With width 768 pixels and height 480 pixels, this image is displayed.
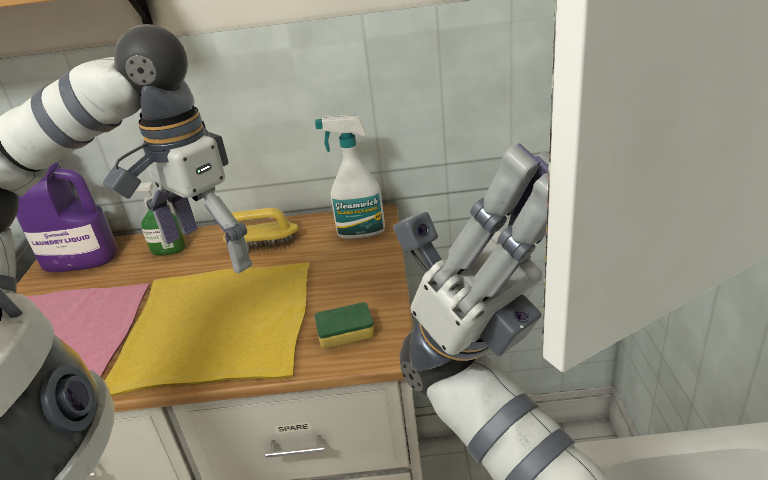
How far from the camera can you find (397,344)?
40.88 inches

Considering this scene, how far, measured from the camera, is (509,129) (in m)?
1.378

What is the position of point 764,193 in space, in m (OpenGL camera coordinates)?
(0.224, 0.027, -0.364)

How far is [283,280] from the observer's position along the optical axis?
122.7 centimetres

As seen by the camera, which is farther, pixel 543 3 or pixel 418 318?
pixel 543 3

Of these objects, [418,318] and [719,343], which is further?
[719,343]

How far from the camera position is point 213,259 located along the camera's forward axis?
4.361 feet

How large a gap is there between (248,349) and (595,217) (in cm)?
86.3

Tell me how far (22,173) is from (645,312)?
62.5 cm

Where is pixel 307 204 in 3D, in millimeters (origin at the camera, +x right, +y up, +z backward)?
(-180, 83, -1454)

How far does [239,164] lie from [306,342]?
1.680ft

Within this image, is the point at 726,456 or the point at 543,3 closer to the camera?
the point at 726,456

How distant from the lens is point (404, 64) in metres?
1.290

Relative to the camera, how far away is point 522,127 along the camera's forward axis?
4.516 feet

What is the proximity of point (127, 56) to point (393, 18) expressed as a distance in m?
0.752

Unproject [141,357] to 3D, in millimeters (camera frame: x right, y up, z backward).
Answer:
(-421, -204, -1076)

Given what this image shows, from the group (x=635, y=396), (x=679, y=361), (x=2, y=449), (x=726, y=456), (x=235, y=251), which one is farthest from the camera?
(x=635, y=396)

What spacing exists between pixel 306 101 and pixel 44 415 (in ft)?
3.453

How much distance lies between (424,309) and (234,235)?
0.948ft

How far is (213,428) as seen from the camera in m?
1.043

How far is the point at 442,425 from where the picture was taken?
1.861 metres

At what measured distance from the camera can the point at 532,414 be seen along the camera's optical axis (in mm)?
489

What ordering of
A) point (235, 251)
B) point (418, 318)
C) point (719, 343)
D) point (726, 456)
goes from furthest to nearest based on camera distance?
point (719, 343)
point (726, 456)
point (235, 251)
point (418, 318)
